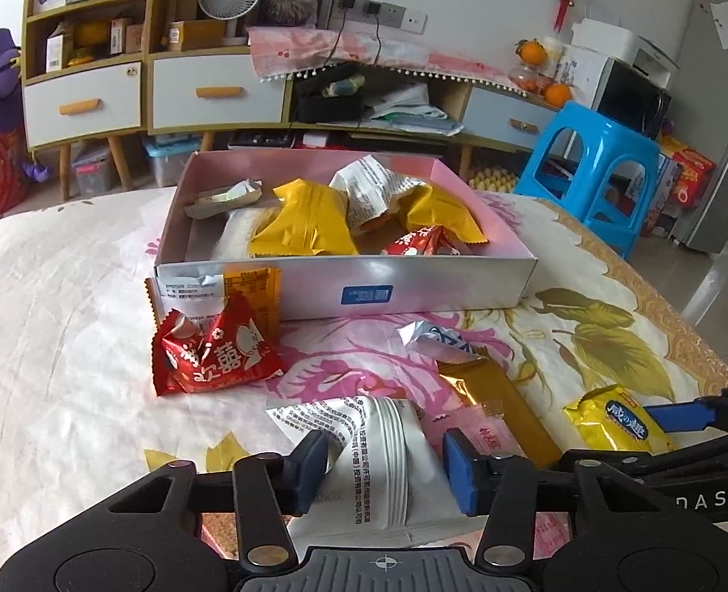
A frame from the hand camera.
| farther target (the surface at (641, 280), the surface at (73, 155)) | surface at (73, 155) |
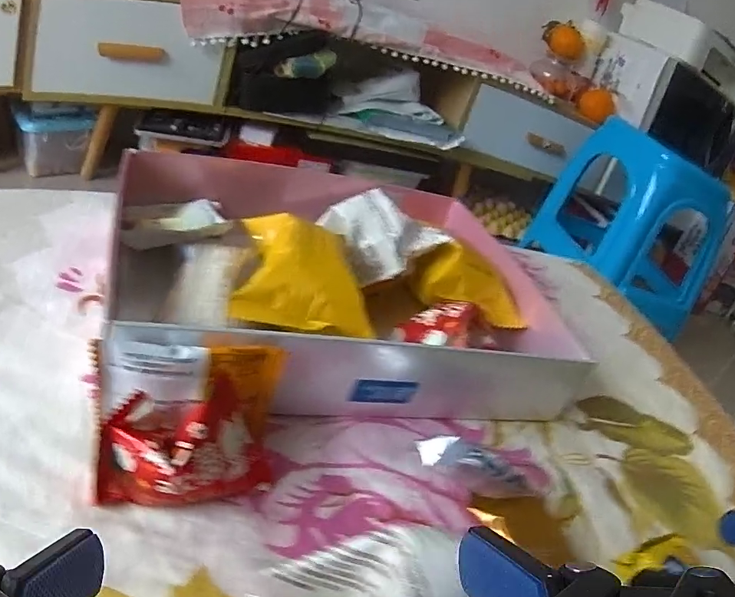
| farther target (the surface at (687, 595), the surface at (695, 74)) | surface at (695, 74) |
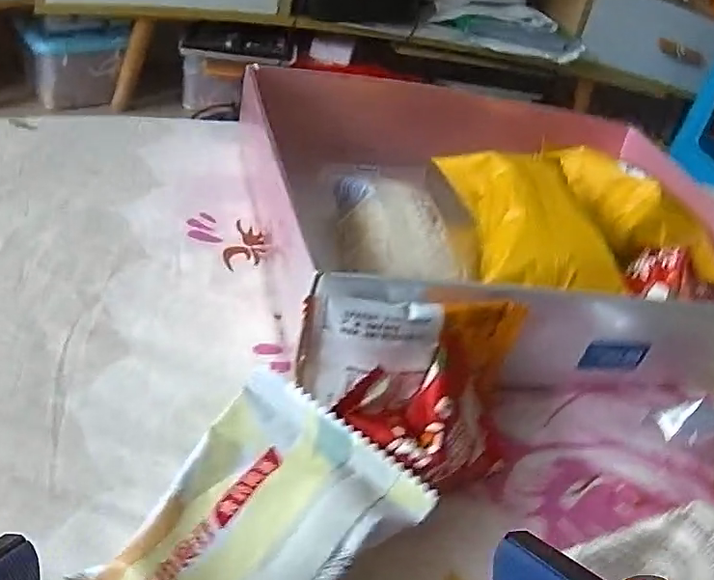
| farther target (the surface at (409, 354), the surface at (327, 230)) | surface at (327, 230) |
